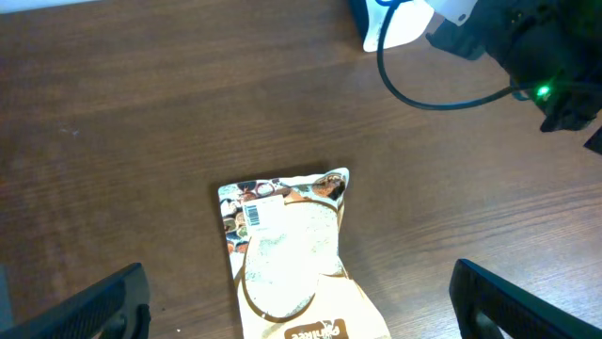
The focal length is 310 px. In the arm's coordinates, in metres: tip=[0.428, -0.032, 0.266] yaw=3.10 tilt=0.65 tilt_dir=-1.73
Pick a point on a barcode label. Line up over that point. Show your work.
Barcode label: pixel (264, 210)
Going straight down, the gripper lands at: (280, 242)
Error right in the picture: about -0.020 m
Error up in the picture: about 0.036 m
Picture right, in the arm's axes = (cos(yaw), sin(yaw)) = (cos(3.10), sin(3.10)) = (-0.999, 0.042)
Picture up, in the arm's axes = (-sin(yaw), cos(yaw)) = (-0.042, -0.999)
Move = error right * picture right + error up * picture up = -0.020 * (-0.999, 0.042) + 0.036 * (-0.042, -0.999) = (0.018, -0.037) m
Target = tip + move = (0.428, -0.032) + (0.018, -0.037) = (0.446, -0.069) m
Length of the move = sqrt(0.018^2 + (-0.037)^2) = 0.041 m
Lined up to begin with (within 0.02 m)? 0.041 >= 0.02, so no
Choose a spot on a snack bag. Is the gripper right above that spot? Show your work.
Snack bag: pixel (304, 301)
Going straight down, the gripper lands at: (280, 242)
Error right in the picture: about 0.028 m
Error up in the picture: about -0.064 m
Picture right, in the arm's axes = (cos(yaw), sin(yaw)) = (cos(3.10), sin(3.10)) = (-0.999, 0.042)
Picture up, in the arm's axes = (-sin(yaw), cos(yaw)) = (-0.042, -0.999)
Move = error right * picture right + error up * picture up = 0.028 * (-0.999, 0.042) + (-0.064) * (-0.042, -0.999) = (-0.025, 0.065) m
Target = tip + move = (0.428, -0.032) + (-0.025, 0.065) = (0.403, 0.033) m
Length of the move = sqrt((-0.025)^2 + 0.065^2) = 0.070 m
Lined up (within 0.02 m)? 0.070 >= 0.02, so no
